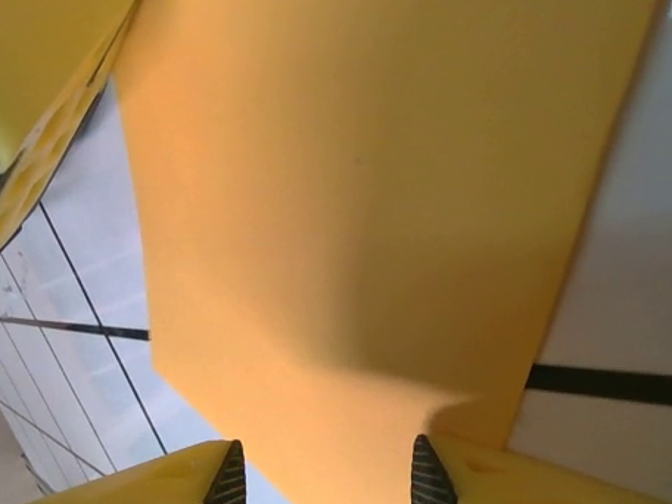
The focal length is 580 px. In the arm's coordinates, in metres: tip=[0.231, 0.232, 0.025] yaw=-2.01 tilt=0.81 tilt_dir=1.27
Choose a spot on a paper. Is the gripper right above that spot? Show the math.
Paper: at (391, 158)
Where the gripper would land: (385, 419)
Gap right in the image: about -0.001 m
Gap up in the image: about 0.048 m
Image right, in the arm's axes = (cos(yaw), sin(yaw)) = (cos(-2.01), sin(-2.01)) = (-0.425, -0.905)
Image up, in the arm's axes = (-sin(yaw), cos(yaw)) = (0.905, -0.425)
Move = gap right * image right + gap up * image up = -0.001 * (-0.425, -0.905) + 0.048 * (0.905, -0.425) = (0.044, -0.019) m
Target = tip + move = (0.231, 0.232) + (0.044, -0.019) = (0.275, 0.213) m
Length of the move = sqrt(0.044^2 + (-0.019)^2) = 0.048 m
Lined up (within 0.02 m)? 0.048 >= 0.02, so no
